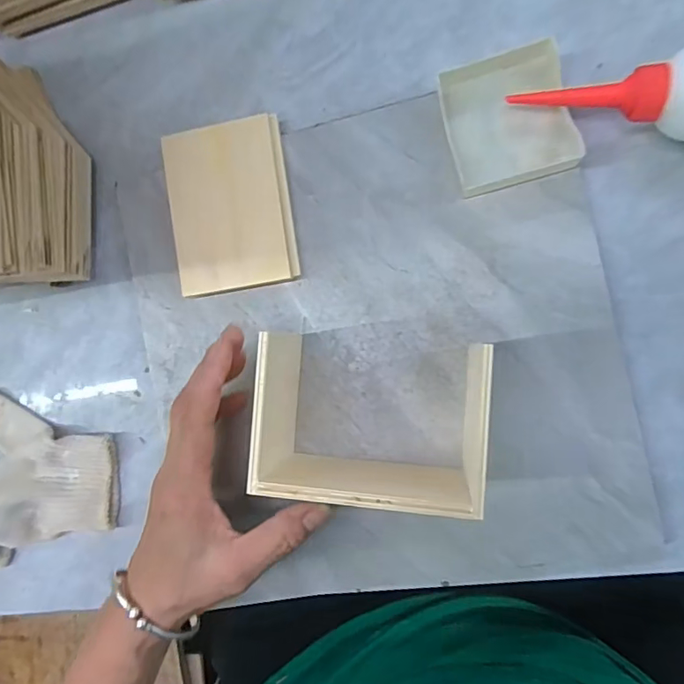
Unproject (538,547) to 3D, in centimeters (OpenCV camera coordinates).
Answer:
(12.0, 12.6, 30.3)

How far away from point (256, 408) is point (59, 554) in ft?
0.736

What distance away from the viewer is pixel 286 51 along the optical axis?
0.341 meters

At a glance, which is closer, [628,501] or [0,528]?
[628,501]

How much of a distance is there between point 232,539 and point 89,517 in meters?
0.151

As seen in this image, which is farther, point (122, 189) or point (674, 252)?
point (122, 189)

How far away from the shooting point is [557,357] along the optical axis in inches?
11.93

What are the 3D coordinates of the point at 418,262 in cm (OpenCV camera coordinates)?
(4.9, -5.1, 31.6)

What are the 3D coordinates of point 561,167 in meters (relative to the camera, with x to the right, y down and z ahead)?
(0.131, -0.104, 0.294)

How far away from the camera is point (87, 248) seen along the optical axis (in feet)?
1.141

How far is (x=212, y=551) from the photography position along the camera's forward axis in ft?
0.843

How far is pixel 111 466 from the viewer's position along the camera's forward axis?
349 mm

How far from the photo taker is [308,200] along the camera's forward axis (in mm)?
327

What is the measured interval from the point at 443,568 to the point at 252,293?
0.708 ft

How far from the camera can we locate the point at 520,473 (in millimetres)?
302

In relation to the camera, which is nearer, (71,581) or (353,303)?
(353,303)

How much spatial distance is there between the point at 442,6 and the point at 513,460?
0.295 m

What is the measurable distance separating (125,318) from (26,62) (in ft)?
0.695

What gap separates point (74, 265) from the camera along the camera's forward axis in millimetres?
334

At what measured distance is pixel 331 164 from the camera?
32.4 centimetres

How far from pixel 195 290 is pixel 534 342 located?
0.218 m
